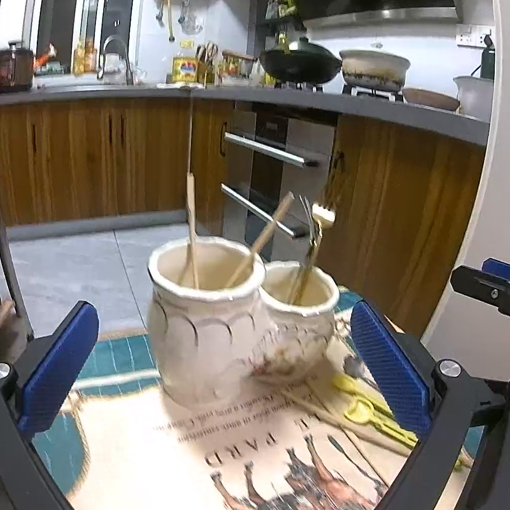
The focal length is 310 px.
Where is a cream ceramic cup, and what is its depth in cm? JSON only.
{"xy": [204, 333], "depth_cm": 20.0}
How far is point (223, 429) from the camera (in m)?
0.221
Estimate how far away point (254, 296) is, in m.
0.214
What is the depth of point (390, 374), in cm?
7.6
